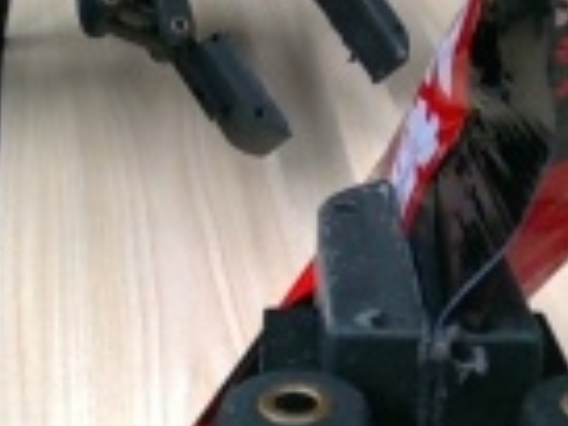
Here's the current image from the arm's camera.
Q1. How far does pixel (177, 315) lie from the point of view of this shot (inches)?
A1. Approximately 11.5 in

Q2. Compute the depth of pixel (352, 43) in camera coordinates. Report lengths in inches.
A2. Approximately 12.5 in

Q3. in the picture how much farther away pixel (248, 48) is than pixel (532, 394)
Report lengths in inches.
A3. Approximately 12.4 in

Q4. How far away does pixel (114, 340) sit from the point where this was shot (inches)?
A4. Approximately 11.4 in

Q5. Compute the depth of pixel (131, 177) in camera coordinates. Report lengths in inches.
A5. Approximately 13.6 in

